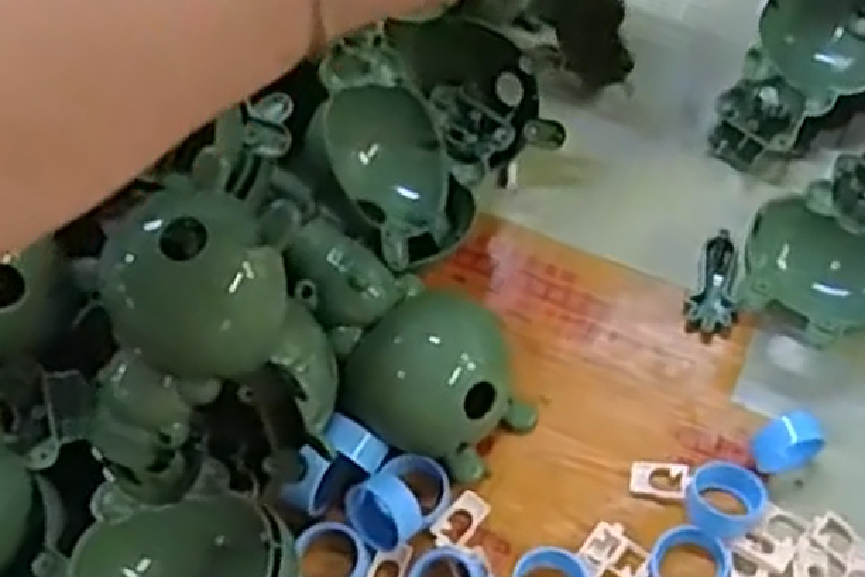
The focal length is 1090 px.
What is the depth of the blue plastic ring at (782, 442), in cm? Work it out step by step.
Endpoints: (749, 442), (825, 442)
Real size ≈ 2.7 cm
Size in pixels = 825 - 749 = 76 px
Depth = focal length · real size / size in pixels = 1090 · 2.7 / 76 = 38.7 cm
